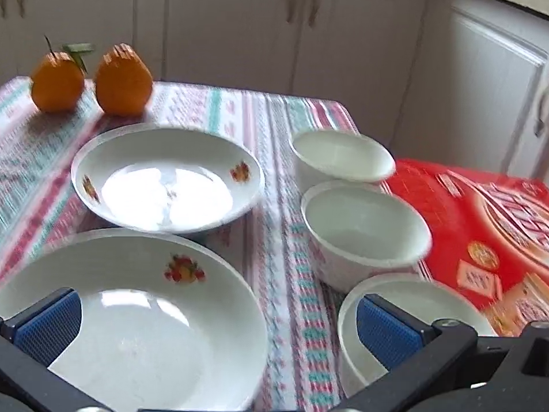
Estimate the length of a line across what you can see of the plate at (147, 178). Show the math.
Actual size ~ 18.5 cm
Opposite edges: (71, 170), (263, 189)
Size in the image = sqrt((263 - 71)**2 + (189 - 170)**2) = 193 px
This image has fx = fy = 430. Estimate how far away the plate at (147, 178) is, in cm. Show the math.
Distance = focal length * actual size / size in the image = 430 * 18.5 / 193 = 41.2 cm
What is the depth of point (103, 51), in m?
1.182
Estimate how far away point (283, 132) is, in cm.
57.7
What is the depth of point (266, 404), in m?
0.248
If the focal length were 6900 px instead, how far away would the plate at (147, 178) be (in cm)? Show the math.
Distance = focal length * actual size / size in the image = 6900 * 18.5 / 193 = 661.4 cm
